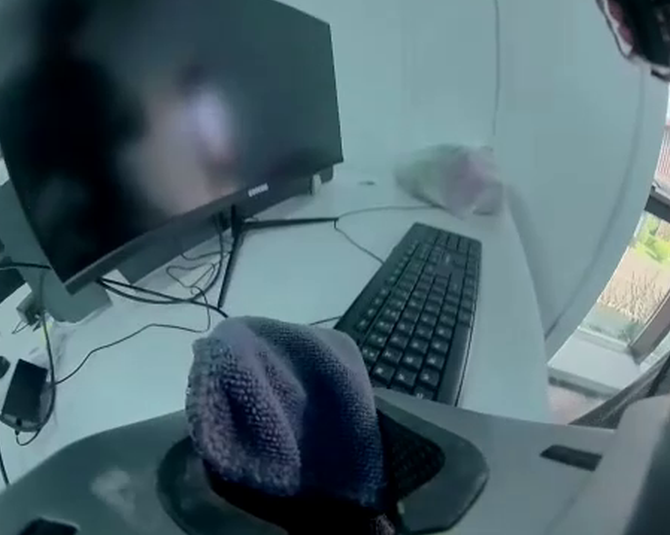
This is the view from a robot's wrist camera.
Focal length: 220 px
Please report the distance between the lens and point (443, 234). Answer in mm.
I'd say 393 millimetres.
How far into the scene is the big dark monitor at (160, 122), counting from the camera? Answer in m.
About 0.198 metres.
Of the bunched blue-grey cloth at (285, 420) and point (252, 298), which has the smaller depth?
Going with the bunched blue-grey cloth at (285, 420).
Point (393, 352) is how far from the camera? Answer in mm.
The depth is 193 millimetres.
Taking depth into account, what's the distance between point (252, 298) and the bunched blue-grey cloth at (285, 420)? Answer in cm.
About 23.4 centimetres apart.
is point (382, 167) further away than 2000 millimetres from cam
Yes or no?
no
